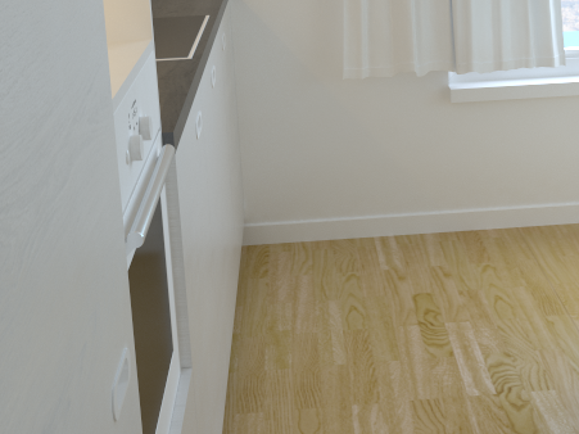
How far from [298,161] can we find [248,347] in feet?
3.04

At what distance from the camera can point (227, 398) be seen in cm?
311

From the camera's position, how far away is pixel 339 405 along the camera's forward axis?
3.03m

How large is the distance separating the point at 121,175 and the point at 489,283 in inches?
92.6

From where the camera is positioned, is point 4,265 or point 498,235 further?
point 498,235

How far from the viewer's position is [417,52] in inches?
152

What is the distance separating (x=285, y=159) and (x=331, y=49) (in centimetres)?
44

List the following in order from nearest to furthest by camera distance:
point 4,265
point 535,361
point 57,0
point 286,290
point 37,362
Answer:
point 4,265, point 37,362, point 57,0, point 535,361, point 286,290

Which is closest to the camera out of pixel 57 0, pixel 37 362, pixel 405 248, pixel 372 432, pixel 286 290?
pixel 37 362

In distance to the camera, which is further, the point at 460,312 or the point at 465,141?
the point at 465,141

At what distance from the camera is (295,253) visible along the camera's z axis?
409 cm

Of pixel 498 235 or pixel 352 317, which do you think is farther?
pixel 498 235

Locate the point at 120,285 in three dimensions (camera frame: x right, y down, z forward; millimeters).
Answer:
(-199, 79, 1383)

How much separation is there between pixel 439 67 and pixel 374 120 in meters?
0.32

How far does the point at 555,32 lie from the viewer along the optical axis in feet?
12.8

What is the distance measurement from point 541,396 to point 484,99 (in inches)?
52.0

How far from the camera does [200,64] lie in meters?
2.63

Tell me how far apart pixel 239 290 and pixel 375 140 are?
2.46 feet

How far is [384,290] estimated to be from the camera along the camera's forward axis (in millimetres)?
3716

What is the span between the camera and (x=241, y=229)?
3976 millimetres

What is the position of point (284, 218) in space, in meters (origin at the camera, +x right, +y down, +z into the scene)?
(-0.02, 0.00, 4.18)

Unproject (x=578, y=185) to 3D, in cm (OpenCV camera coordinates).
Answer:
(106, -11, 414)

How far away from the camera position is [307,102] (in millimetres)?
4038
